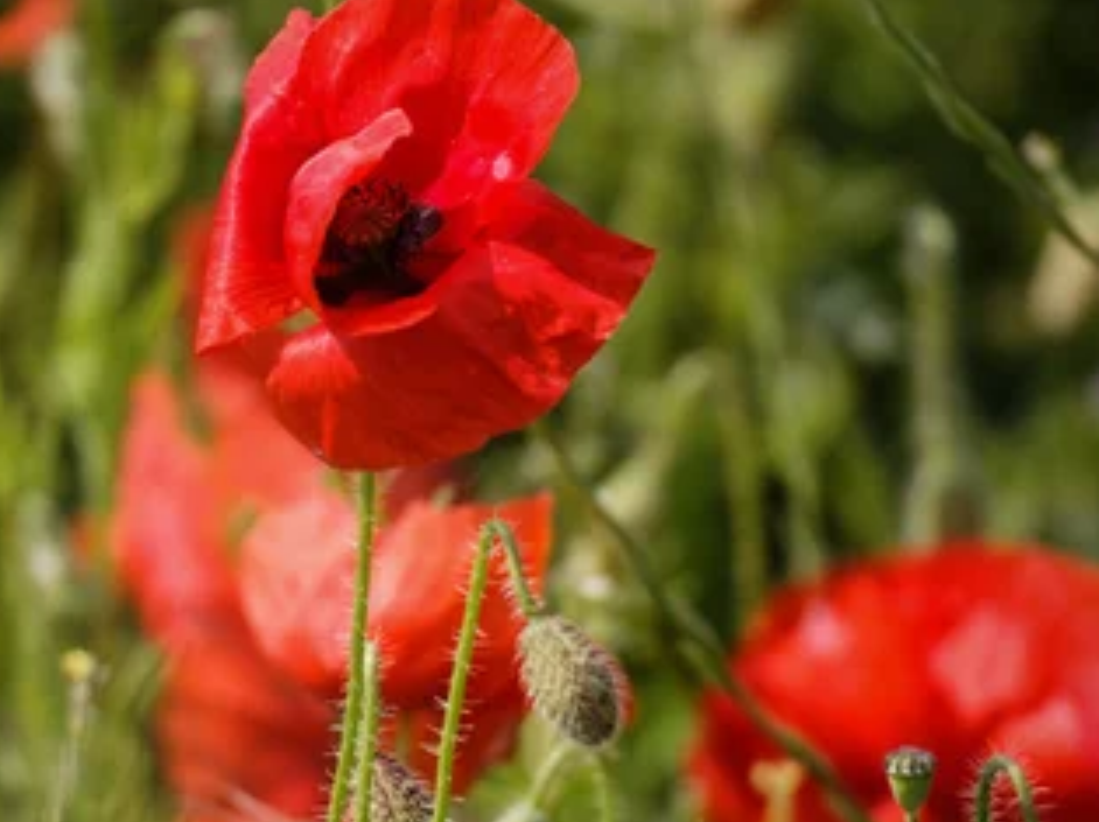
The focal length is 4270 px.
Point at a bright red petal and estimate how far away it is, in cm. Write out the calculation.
Position in the image: (467, 344)
Edge pixels: (302, 442), (638, 243)
Apparent size = sqrt((638 - 302)^2 + (442 - 243)^2) = 391 px
True size ≈ 5.0 cm
Depth = focal length * true size / apparent size = 4270 * 5.0 / 391 = 54.6 cm
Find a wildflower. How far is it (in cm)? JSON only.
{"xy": [411, 225], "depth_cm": 58.0}
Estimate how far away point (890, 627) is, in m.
0.720
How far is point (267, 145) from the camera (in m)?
0.555
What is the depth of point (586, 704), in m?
0.559
